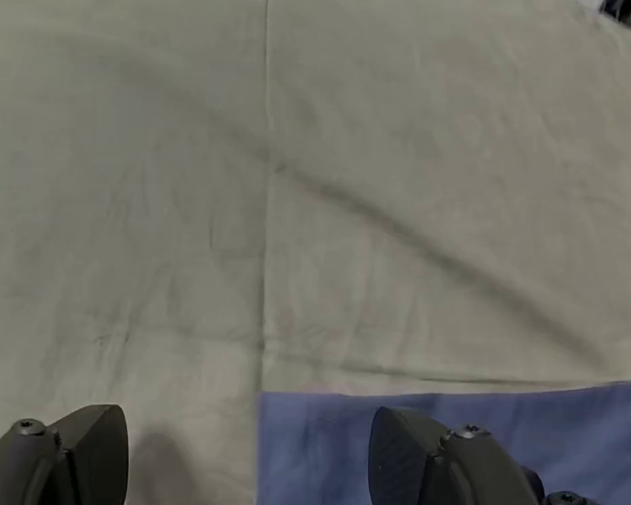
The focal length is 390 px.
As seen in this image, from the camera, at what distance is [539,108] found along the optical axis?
26.5 centimetres

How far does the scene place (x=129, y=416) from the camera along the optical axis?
107 millimetres

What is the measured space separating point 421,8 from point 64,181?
1.125 ft

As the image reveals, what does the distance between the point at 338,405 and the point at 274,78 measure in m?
0.174

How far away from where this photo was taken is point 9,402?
0.317 feet

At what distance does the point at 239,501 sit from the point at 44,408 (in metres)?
0.071

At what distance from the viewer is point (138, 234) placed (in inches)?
5.51

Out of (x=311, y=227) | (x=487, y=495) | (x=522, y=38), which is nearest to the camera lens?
(x=487, y=495)

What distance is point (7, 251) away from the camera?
0.122m

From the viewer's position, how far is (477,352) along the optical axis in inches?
5.80

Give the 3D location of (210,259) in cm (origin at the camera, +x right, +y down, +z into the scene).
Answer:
(-3.9, 0.3, 14.2)

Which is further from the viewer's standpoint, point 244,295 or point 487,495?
point 244,295

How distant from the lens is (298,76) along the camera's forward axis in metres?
0.212

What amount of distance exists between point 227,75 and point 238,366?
160mm

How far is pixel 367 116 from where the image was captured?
205 millimetres

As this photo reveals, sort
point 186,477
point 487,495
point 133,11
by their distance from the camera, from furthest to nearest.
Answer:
point 133,11 → point 186,477 → point 487,495

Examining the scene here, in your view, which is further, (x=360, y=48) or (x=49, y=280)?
(x=360, y=48)

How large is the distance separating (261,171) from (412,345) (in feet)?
0.320

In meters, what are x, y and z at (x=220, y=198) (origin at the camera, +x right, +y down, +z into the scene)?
(-0.039, -0.022, 0.156)

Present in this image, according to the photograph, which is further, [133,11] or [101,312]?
[133,11]

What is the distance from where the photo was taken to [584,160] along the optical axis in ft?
0.801

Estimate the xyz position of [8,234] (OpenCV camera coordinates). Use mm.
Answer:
(-126, -7, 125)

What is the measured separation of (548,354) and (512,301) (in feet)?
0.100
